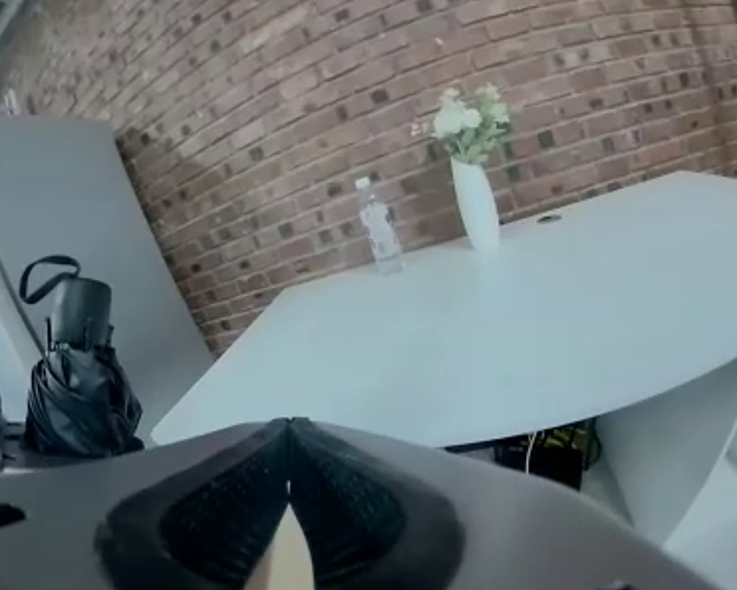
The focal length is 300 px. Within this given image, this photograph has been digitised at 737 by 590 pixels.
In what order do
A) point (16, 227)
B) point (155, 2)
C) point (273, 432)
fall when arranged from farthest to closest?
point (155, 2)
point (16, 227)
point (273, 432)

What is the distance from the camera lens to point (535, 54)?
583mm

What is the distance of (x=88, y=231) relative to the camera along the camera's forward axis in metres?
0.53

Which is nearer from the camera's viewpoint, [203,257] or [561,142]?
[561,142]

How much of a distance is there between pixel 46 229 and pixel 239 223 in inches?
20.22

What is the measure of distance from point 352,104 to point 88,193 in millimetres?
742

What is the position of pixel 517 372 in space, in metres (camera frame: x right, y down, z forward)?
(0.153, 0.079, 0.303)

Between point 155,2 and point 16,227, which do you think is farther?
point 155,2

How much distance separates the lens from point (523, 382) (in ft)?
0.94

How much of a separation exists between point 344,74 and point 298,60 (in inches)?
4.96

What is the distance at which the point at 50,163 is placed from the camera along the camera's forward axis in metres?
0.43

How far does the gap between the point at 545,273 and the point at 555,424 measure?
292 mm

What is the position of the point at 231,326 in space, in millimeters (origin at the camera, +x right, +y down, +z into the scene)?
(-461, 116, 949)

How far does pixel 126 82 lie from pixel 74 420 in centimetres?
108.1

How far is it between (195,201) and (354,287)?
557 millimetres

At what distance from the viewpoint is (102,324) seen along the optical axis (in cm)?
14.2

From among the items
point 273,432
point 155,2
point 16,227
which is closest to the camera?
point 273,432

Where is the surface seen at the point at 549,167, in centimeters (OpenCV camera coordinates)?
(46.7, -30.3, 69.3)

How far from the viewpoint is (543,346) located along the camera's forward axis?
0.32 metres

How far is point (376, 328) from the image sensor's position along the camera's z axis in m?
0.48

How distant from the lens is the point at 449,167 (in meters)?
0.71

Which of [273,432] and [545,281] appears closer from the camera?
[273,432]

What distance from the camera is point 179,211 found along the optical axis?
31.05 inches
